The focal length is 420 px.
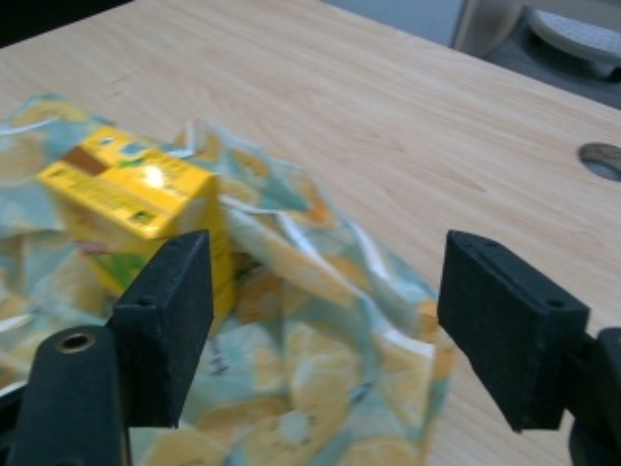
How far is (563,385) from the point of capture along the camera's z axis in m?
0.072

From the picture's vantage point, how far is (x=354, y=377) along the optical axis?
199 mm

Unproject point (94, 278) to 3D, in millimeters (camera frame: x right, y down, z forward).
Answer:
(-117, 25, 223)

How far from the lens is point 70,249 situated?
236mm

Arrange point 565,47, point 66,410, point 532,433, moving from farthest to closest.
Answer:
point 565,47 → point 532,433 → point 66,410

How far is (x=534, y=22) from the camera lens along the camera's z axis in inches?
66.17

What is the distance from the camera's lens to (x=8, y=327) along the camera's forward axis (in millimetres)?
211

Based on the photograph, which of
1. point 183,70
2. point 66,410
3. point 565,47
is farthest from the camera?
point 565,47

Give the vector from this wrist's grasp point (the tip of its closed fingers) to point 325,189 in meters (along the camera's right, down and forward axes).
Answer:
(0.007, -0.039, 0.207)

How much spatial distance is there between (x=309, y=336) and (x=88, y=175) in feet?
0.411

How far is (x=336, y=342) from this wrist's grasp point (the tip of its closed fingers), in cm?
10.7

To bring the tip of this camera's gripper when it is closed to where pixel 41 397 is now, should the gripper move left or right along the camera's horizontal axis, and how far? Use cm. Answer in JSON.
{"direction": "left", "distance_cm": 3.8}

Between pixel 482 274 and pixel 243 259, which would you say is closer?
pixel 482 274

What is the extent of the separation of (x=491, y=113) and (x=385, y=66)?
0.391ft

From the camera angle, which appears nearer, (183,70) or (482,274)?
(482,274)

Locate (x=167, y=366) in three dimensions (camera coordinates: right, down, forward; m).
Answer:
(-0.024, 0.022, 0.070)

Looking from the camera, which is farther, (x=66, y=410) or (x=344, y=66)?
(x=344, y=66)

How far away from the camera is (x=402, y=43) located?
1.566ft

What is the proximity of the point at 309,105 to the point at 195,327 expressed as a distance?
33.4cm

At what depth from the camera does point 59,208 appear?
0.570ft

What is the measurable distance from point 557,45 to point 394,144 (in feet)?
5.370

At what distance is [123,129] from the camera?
357 mm

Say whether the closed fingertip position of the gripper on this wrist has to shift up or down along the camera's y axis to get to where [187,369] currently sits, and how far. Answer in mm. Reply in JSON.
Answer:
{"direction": "down", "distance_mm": 20}

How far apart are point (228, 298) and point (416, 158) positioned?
20.0 cm

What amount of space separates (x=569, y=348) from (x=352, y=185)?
25.9 cm

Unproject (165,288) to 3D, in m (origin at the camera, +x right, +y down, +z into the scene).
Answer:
(-0.026, 0.010, 0.074)

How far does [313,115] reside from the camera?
38.1 centimetres
